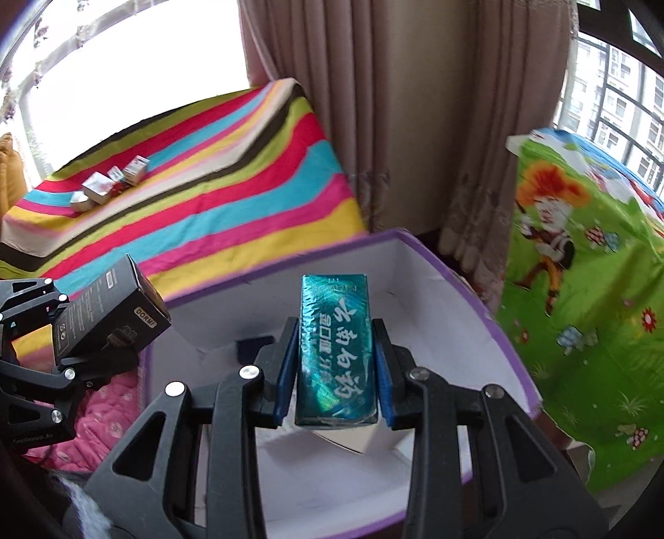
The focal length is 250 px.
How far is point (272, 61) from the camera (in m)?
0.47
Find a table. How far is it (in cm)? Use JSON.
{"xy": [199, 182], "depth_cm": 41.2}
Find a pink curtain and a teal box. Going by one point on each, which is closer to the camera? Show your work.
Pink curtain: pixel (367, 103), depth: about 55.2 cm
Teal box: pixel (335, 349), depth: about 9.6 cm
Depths: 9.6 < 55.2
Closer: teal box
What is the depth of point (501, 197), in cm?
66.1
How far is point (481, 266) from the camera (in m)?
0.87
